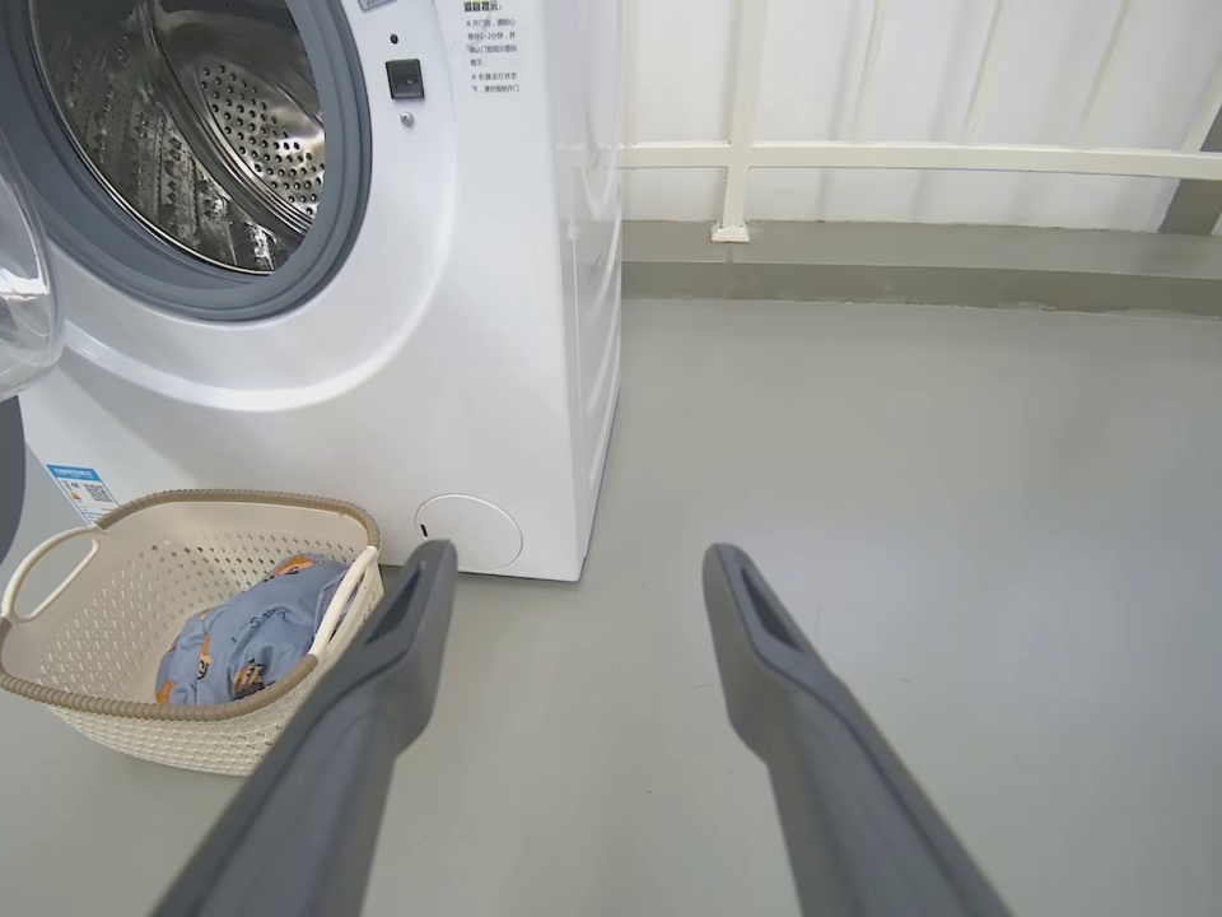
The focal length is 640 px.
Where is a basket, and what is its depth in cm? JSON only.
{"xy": [189, 545], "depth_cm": 61.5}
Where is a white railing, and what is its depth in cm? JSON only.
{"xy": [738, 154], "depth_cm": 110.2}
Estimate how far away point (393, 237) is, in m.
0.45
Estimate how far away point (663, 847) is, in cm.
44.4
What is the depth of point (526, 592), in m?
0.64
